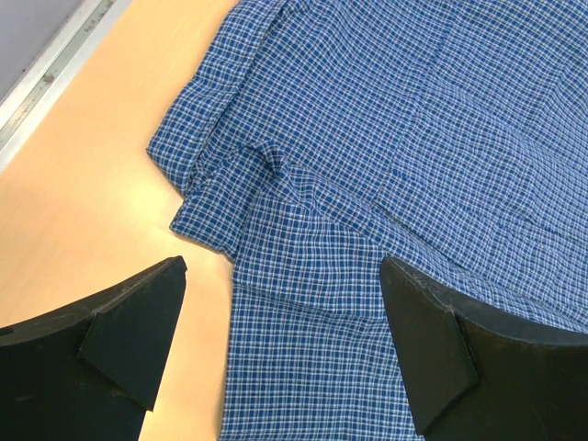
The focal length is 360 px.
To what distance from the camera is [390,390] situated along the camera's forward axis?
29.6cm

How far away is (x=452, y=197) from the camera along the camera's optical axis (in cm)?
32.9

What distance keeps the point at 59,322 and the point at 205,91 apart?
0.761 ft

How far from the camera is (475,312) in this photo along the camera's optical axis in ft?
0.28

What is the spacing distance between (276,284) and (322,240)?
46 millimetres

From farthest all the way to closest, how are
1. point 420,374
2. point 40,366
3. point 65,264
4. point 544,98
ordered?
1. point 544,98
2. point 65,264
3. point 420,374
4. point 40,366

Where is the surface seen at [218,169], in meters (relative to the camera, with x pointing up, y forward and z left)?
(0.042, 0.268, 0.058)

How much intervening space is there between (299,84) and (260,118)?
46 millimetres

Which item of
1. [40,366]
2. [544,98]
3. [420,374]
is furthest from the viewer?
[544,98]

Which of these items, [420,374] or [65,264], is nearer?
[420,374]

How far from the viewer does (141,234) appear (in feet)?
0.87

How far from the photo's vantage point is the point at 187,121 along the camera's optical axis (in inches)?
10.41

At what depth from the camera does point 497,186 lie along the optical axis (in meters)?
0.34

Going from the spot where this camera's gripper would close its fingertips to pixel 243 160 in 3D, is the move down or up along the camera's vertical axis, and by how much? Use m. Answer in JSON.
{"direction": "up", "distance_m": 0.066}

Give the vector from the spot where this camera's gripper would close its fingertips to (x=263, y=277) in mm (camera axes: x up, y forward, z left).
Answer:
(-22, 112, 18)

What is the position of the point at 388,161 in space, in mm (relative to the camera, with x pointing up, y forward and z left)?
(56, 314, -80)

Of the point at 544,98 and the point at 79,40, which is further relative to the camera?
the point at 544,98

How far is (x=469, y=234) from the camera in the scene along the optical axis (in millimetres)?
323

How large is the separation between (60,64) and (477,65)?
1.219 feet

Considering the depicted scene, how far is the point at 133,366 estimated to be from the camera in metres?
0.10

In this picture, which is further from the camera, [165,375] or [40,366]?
[165,375]

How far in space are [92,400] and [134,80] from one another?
260mm

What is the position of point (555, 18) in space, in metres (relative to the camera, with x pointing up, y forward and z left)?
(0.206, 0.354, -0.257)

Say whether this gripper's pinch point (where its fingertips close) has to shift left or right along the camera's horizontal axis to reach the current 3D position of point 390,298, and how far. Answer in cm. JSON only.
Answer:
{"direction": "right", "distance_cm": 4.2}

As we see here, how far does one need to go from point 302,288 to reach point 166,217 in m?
0.12

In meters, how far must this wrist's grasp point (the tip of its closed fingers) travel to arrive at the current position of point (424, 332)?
0.06

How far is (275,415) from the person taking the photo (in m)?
0.27
